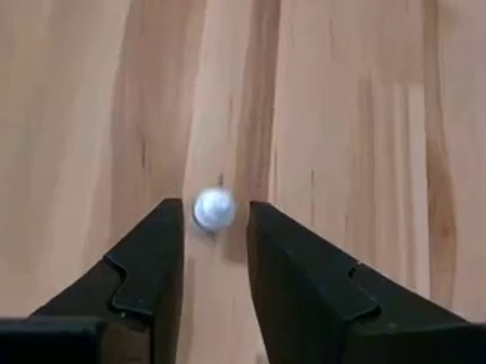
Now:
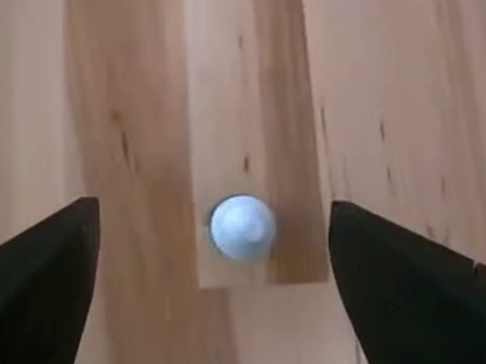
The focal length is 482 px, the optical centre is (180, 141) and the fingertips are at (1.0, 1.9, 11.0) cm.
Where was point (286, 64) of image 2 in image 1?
[258, 122]
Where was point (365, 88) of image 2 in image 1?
[305, 148]
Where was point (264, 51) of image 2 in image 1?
[244, 112]
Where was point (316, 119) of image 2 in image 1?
[271, 161]
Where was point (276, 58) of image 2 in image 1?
[251, 118]
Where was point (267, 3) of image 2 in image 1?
[252, 81]
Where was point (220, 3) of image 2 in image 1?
[221, 75]
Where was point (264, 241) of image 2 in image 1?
[224, 229]
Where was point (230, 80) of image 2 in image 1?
[219, 126]
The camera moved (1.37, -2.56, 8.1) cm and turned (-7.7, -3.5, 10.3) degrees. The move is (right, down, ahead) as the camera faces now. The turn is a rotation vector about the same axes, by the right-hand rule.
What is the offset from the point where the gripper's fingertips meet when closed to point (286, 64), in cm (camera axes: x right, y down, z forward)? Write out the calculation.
Same point in image 1: (258, 122)
Lens distortion: small
Corrected for the turn = (258, 122) rotated by (7.7, 3.5, -10.3) degrees = (279, 39)
Shift in y = 39 - 64 = -25 px
Pixels from centre = 39 - 141 = -102 px
Depth = (focal length * move down - pixels from centre * move ahead) / shift = (482 * (-2.56) - (-102) * 8.1) / (-25) = (-1233.92 - (-826.2)) / (-25) = -407.72 / (-25) = 16.3 cm
Right of the camera = (x - centre x) * depth / focal length = (286 - 180) * 16.3 / 482 = 3.6 cm
Down from the camera = (y - centre y) * depth / focal length = (64 - 141) * 16.3 / 482 = -2.6 cm
From the fingertips = (right, down, depth) - fingertips = (3.6, -2.6, 16.3) - (1.0, 1.9, 11.0) = (2.6, -4.5, 5.3) cm
Would closing now pinch that exact spot? no
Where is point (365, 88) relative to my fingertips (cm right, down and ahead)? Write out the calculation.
Same point in image 1: (305, 148)
Lens distortion: small
Corrected for the turn = (305, 148) rotated by (7.7, 3.5, -10.3) degrees = (332, 57)
Shift in x = 332 - 365 = -33 px
Pixels from centre = 332 - 180 = 152 px
Depth = (focal length * move right - pixels from centre * move ahead) / shift = (482 * 1.37 - 152 * 8.1) / (-33) = (660.34 - 1231.2) / (-33) = -570.86 / (-33) = 17.3 cm
Right of the camera = (x - centre x) * depth / focal length = (365 - 180) * 17.3 / 482 = 6.6 cm
Down from the camera = (y - centre y) * depth / focal length = (88 - 141) * 17.3 / 482 = -1.9 cm
From the fingertips = (right, down, depth) - fingertips = (6.6, -1.9, 17.3) - (1.0, 1.9, 11.0) = (5.6, -3.8, 6.3) cm
Would closing now pinch that exact spot? no
